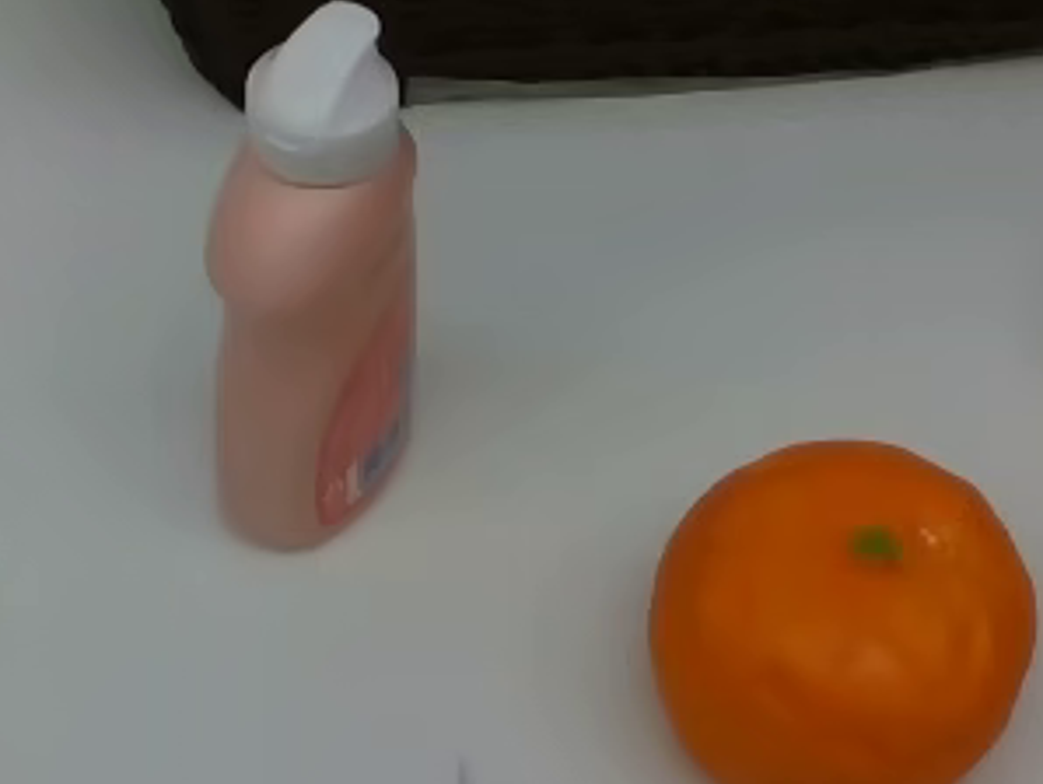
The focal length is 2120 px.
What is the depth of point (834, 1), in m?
0.52
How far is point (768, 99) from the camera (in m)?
0.54
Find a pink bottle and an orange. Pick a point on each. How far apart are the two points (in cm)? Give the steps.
Pink bottle: pixel (313, 236), depth ≈ 38.9 cm
Orange: pixel (841, 596), depth ≈ 38.5 cm
Difference across the image ≈ 11.6 cm
Depth difference = 38.9 - 38.5 = 0.4 cm
Total distance = √(difference across the image² + depth difference²) = √(11.6² + 0.4²) = 11.6 cm
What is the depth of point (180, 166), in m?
0.52
